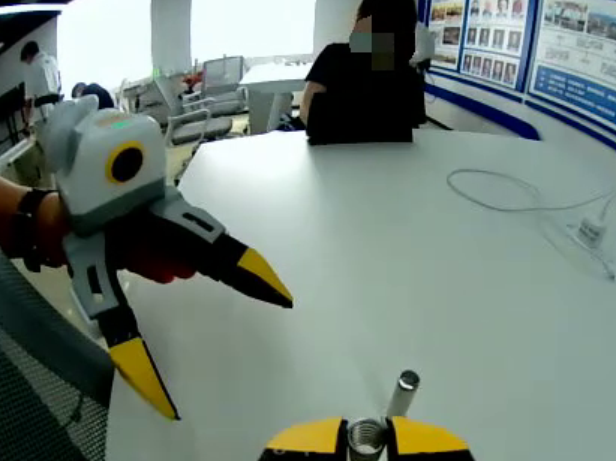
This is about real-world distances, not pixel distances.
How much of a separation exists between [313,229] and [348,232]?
40mm

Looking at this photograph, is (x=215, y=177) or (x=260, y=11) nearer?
(x=215, y=177)

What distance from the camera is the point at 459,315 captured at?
245 mm

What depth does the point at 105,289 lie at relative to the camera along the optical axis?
0.522 feet

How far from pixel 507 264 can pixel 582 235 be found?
0.560 feet

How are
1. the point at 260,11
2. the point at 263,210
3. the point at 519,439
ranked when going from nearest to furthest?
the point at 519,439 < the point at 263,210 < the point at 260,11

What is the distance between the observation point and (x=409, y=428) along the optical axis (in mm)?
85

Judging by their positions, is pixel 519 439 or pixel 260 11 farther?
pixel 260 11

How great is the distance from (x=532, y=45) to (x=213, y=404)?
10.340 ft

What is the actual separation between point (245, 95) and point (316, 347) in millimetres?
3039

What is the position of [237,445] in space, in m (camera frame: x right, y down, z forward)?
(-0.052, 0.134, 0.165)

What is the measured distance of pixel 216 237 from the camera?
211 mm

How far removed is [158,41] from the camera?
338.2cm

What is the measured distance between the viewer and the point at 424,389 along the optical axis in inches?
7.43

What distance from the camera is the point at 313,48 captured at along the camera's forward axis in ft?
12.826

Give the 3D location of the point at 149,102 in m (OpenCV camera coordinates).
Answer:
(-2.256, -1.797, 3.720)

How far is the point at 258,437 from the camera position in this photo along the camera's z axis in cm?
16.9

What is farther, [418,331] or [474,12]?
[474,12]

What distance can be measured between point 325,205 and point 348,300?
0.171 m

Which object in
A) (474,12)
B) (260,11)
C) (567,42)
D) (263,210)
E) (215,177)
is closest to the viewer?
(263,210)

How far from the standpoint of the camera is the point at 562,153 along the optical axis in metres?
0.735

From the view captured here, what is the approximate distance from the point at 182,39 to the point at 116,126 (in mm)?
4486

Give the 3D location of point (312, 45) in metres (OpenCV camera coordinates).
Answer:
(-0.057, -2.597, 3.882)
